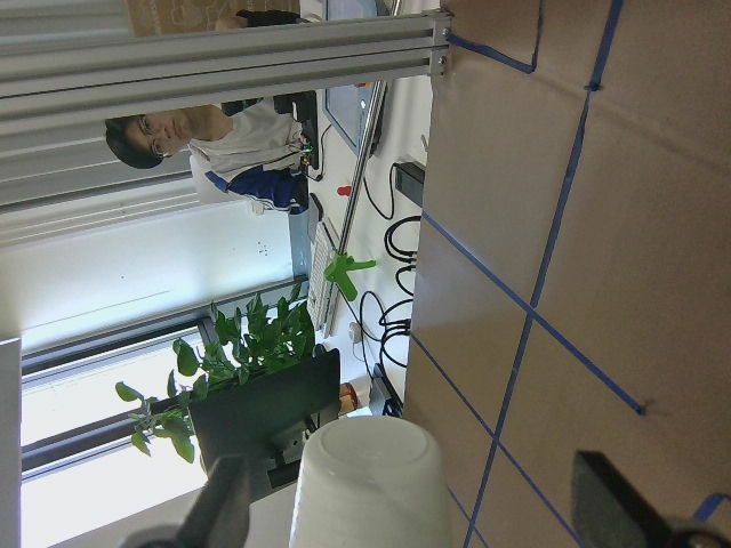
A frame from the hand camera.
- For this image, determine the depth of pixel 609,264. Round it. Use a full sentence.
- The distance between the lens and pixel 609,264 is 19 inches.
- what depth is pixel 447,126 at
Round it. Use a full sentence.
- The distance from the camera to pixel 447,126 comes out to 26 inches.
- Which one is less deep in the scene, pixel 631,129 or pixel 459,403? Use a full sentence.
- Of pixel 631,129 and pixel 459,403, the camera is closer to pixel 631,129.
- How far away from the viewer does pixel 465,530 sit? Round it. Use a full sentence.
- In camera coordinates, pixel 465,530 has a depth of 36 inches.
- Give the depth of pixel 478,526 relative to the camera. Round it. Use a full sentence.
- The camera is separated from pixel 478,526 by 35 inches.
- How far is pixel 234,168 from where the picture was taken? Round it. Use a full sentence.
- Measured from the camera, pixel 234,168 is 64 inches away.
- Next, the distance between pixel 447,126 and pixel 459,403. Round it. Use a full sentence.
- The distance from pixel 447,126 to pixel 459,403 is 17 inches.
